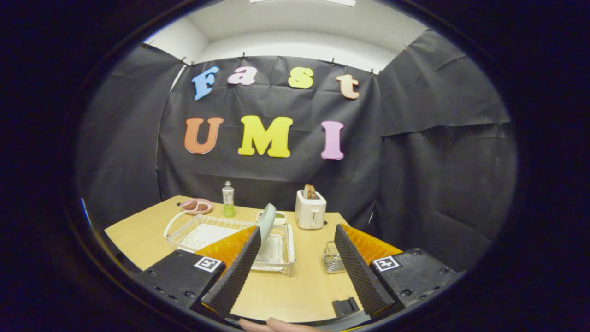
If I drew a straight line from the spot at <293, 195> to the spot at <274, 86>, how long would it be? In meters, please. Return JSON.
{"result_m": 0.941}
If I drew a straight line from the spot at <291, 205> to the spot at <350, 123>, how long would it be? In meters, please. Return JSON.
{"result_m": 0.799}
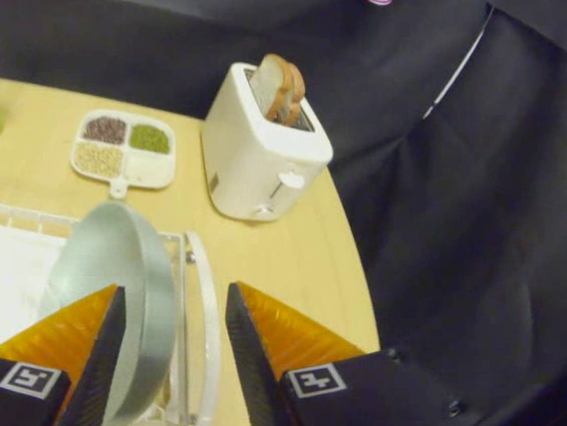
If I drew a straight line from the spot at <238, 256> to the toaster near <260, 162>, how long would it be? In meters, please. Return JSON.
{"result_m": 0.160}
If I drew a straight line from the spot at <74, 74> to the spot at <40, 77>, how long would it be? In meters, please. Return JSON.
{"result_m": 0.083}
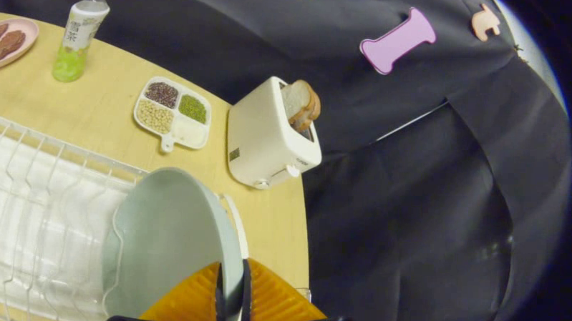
If I drew a straight line from the wooden table near <106, 110> to the spot at <110, 31>, how long would it be? In meters, please. Return JSON.
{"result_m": 0.316}
If I drew a straight line from the spot at <161, 129> to the spot at <374, 213>, how long would it be? In meters, please. Return JSON.
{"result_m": 0.783}
